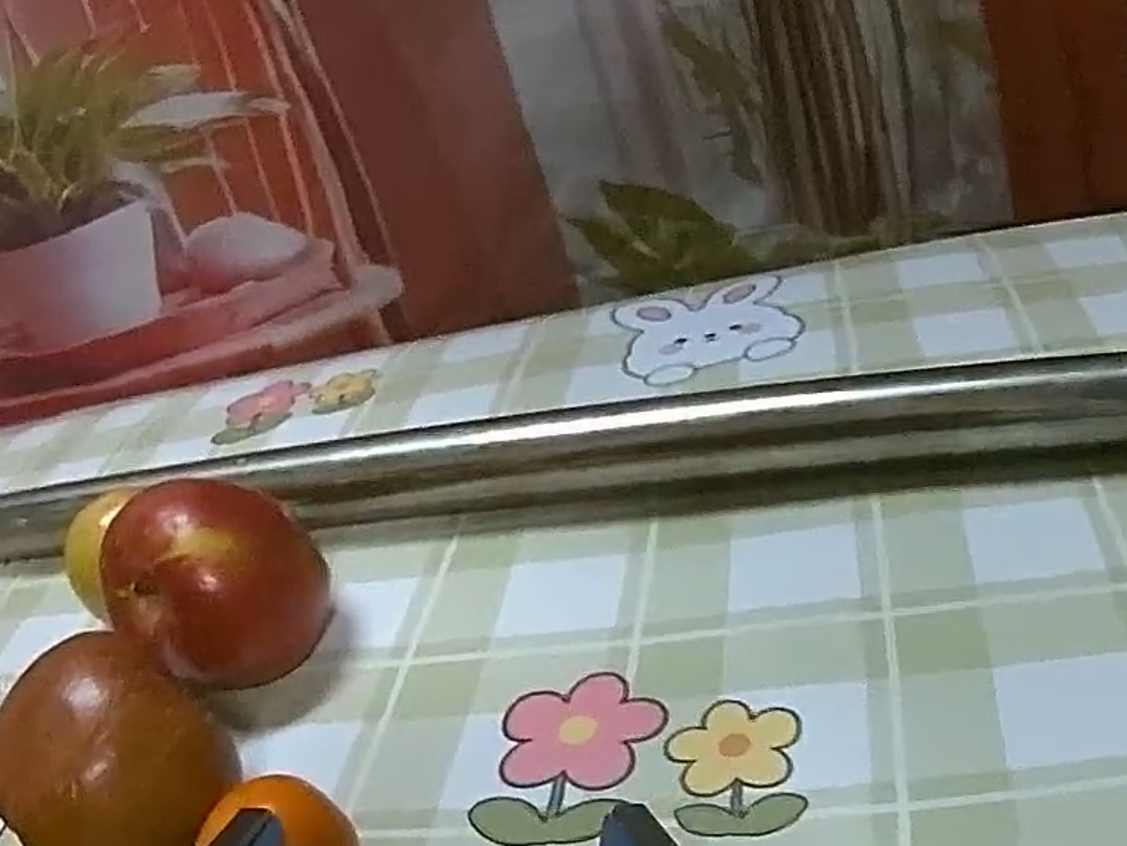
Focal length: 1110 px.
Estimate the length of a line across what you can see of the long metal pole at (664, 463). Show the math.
Physical size ≈ 3.2 cm
Opposite edges: (659, 399), (668, 500)
Size in the image = √((668 - 659)² + (500 - 399)²) = 101 px
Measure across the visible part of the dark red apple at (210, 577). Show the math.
Physical size ≈ 7.3 cm
Opposite edges: (121, 506), (308, 656)
Size in the image = √((308 - 121)² + (656 - 506)²) = 240 px
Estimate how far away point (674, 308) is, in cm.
46.2
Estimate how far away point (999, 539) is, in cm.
28.0
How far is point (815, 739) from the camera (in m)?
0.250
